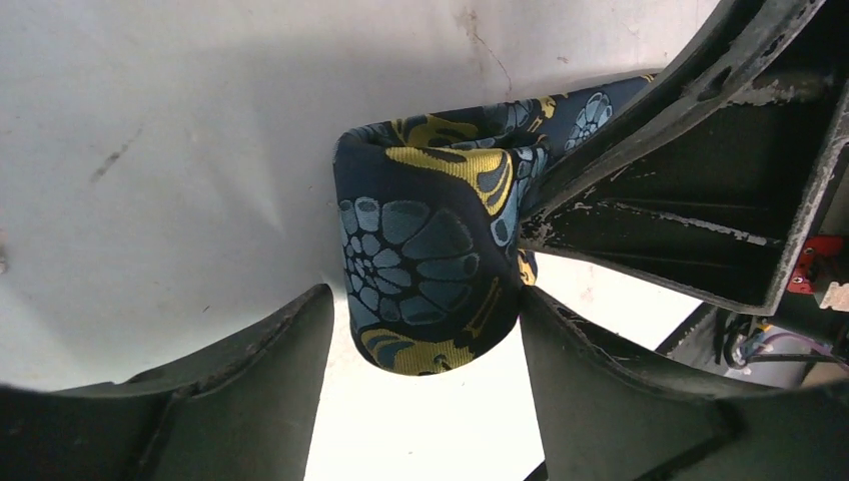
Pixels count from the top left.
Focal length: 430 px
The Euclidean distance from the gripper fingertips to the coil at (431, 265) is 1.6 inches.
